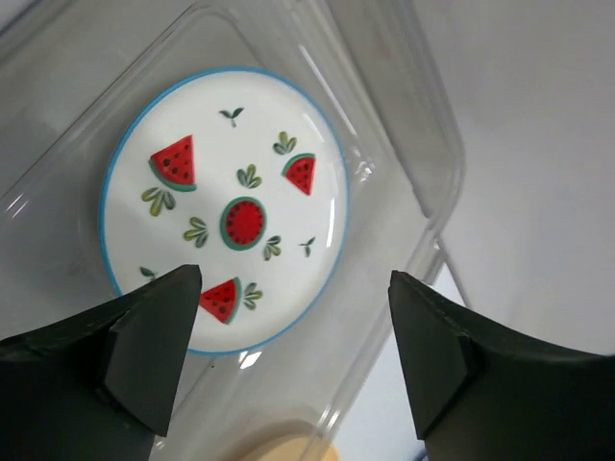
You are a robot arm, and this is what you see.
Q1. Determine whether the gripper is lined up with the cream plate near 225,181 to a tolerance of 0.04 m.
A: Yes
B: No
A1. B: No

